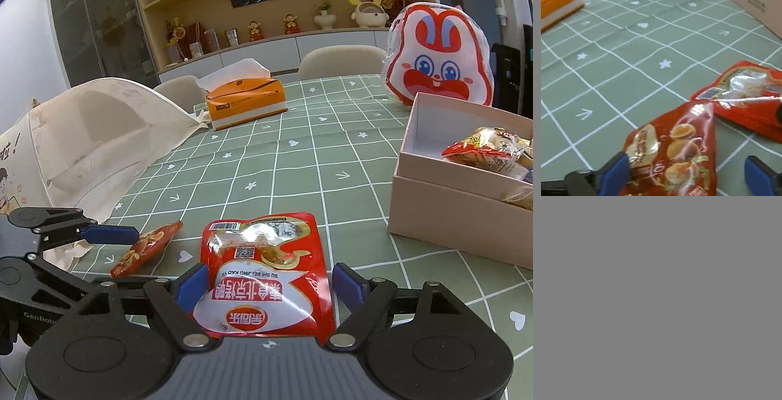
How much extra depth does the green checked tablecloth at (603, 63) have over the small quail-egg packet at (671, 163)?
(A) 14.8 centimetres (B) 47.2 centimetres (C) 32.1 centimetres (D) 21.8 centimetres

A

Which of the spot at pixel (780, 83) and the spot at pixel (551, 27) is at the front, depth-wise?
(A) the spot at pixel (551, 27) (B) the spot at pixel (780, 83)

B

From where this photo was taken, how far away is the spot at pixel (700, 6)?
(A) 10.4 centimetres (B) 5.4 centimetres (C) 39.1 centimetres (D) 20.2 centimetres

C

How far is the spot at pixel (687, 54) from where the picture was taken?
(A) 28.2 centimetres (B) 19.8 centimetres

A

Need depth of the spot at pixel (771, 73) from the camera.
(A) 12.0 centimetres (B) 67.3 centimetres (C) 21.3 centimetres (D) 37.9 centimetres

C

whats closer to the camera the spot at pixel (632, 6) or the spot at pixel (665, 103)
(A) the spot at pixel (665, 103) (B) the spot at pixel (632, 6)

A

